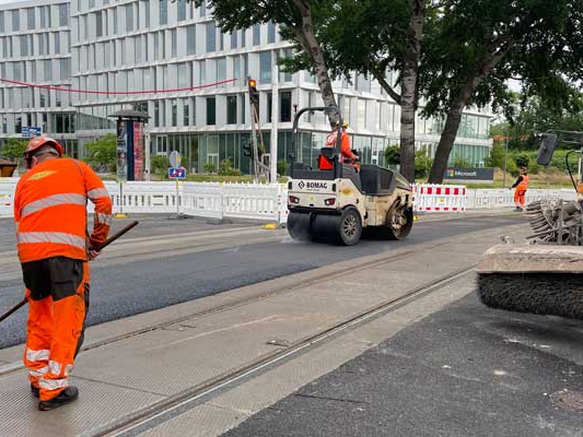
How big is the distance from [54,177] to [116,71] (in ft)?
206

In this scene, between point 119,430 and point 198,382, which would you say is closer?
point 119,430

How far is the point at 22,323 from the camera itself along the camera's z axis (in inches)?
229

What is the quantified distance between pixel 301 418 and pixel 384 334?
1.96 meters

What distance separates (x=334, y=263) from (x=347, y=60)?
16.2m

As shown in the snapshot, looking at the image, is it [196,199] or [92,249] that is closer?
[92,249]

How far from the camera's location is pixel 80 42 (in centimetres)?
6709

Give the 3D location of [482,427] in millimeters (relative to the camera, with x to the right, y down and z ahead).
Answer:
(1105, 1209, 3537)

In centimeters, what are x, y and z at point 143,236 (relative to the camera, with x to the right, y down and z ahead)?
(-312, 38, 1310)

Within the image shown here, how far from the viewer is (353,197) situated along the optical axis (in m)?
11.4

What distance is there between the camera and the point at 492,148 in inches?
2810

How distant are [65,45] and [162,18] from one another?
20102 millimetres

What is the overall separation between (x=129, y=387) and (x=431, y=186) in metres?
19.2

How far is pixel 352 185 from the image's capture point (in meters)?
11.3

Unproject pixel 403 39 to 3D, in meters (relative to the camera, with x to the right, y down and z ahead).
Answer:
(4.03, -6.46, 22.20)

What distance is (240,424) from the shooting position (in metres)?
3.61

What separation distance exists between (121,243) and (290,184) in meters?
3.42

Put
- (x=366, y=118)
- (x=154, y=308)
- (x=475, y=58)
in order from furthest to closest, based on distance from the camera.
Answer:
(x=366, y=118)
(x=475, y=58)
(x=154, y=308)

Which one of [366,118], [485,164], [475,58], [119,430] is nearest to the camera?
[119,430]

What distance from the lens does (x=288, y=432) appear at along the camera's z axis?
3495 millimetres

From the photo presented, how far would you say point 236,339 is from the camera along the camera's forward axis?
17.5ft

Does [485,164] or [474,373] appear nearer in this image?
[474,373]

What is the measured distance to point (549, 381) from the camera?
430 cm
